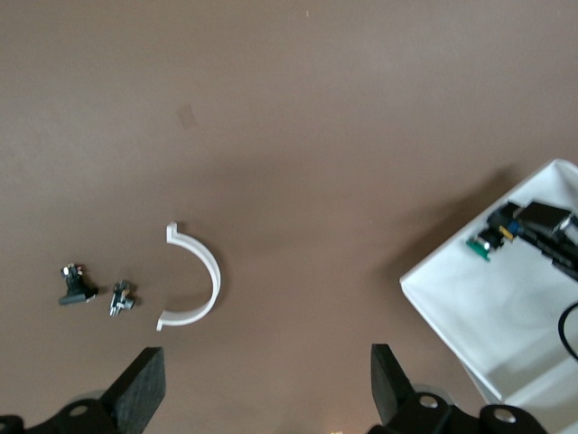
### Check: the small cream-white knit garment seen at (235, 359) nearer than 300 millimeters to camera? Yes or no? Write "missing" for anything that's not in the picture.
missing

